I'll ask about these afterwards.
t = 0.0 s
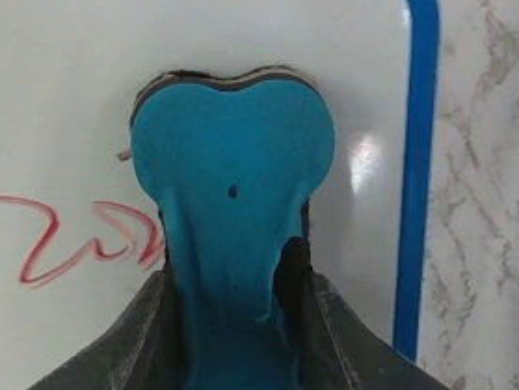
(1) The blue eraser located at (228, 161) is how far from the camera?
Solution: In this image, the depth of the blue eraser located at (228, 161) is roughly 0.132 meters.
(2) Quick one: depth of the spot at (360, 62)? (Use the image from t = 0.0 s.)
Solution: The distance from the camera to the spot at (360, 62) is 0.283 meters.
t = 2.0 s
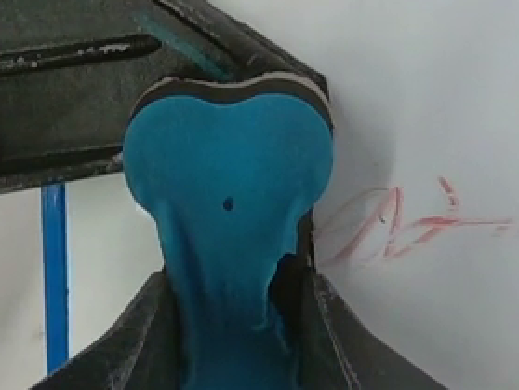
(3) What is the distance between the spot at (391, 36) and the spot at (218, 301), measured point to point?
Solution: The spot at (218, 301) lies at a distance from the spot at (391, 36) of about 0.059 meters.
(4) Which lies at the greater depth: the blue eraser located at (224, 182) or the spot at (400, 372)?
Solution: Between the blue eraser located at (224, 182) and the spot at (400, 372), the object deeper in the scene is the blue eraser located at (224, 182).
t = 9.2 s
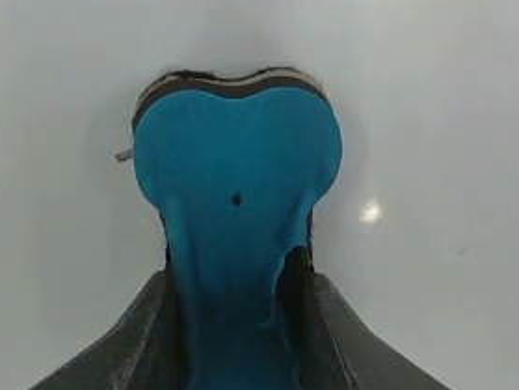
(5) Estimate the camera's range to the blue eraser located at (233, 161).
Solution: The distance between the lens and the blue eraser located at (233, 161) is 0.127 meters.
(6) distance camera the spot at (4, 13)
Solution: The spot at (4, 13) sits 0.137 meters from the camera.
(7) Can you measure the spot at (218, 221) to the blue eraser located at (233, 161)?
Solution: As the crow flies, the spot at (218, 221) to the blue eraser located at (233, 161) is 0.011 meters.
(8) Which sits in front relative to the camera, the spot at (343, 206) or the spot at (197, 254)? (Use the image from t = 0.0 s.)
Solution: In the comparison between the spot at (343, 206) and the spot at (197, 254), the closer to the camera is the spot at (197, 254).
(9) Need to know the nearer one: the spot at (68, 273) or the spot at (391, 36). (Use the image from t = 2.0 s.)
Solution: Out of the spot at (68, 273) and the spot at (391, 36), closest to the camera is the spot at (391, 36).
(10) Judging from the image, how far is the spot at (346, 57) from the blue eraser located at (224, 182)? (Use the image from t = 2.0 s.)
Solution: The distance of the spot at (346, 57) from the blue eraser located at (224, 182) is about 0.036 meters.
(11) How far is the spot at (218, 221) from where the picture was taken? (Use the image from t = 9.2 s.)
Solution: The spot at (218, 221) appears at a camera distance of 0.128 meters.
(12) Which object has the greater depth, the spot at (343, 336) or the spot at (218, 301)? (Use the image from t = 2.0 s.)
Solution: Between the spot at (343, 336) and the spot at (218, 301), the greater distance from the camera belongs to the spot at (218, 301).
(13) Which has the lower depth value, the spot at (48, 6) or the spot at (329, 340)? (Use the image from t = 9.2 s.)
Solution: Measured from the camera, the closer of the spot at (48, 6) and the spot at (329, 340) is the spot at (329, 340).
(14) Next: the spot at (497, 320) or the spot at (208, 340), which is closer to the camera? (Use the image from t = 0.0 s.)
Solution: Of the two, the spot at (497, 320) and the spot at (208, 340), the one nearest the camera is the spot at (208, 340).
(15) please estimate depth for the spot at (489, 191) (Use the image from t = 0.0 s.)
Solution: The image puts the spot at (489, 191) at a depth of 0.268 meters.
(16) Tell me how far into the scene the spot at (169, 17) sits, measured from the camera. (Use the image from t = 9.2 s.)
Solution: The camera's distance to the spot at (169, 17) comes out to 0.138 meters.
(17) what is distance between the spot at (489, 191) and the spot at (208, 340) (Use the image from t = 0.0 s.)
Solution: Straight-line distance, the spot at (489, 191) to the spot at (208, 340): 0.165 meters.
